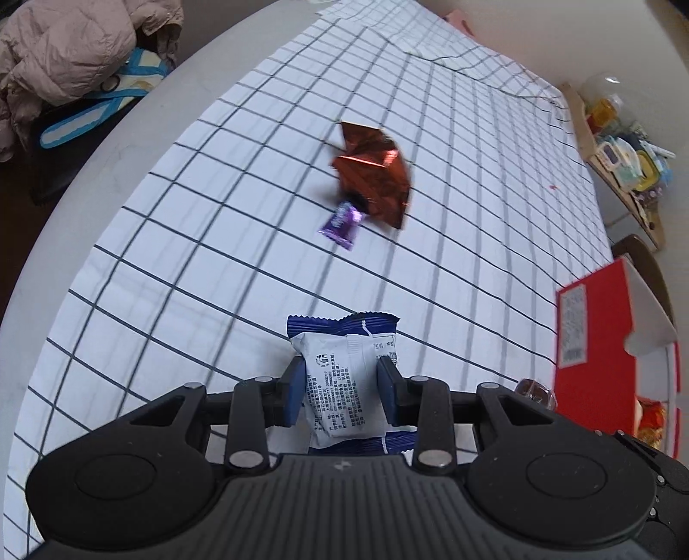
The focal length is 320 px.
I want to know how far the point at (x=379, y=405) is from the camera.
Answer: approximately 0.149 m
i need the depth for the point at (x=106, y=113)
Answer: approximately 0.533 m
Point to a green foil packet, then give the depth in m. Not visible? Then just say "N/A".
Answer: N/A
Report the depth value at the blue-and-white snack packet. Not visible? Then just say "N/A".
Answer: approximately 0.152 m
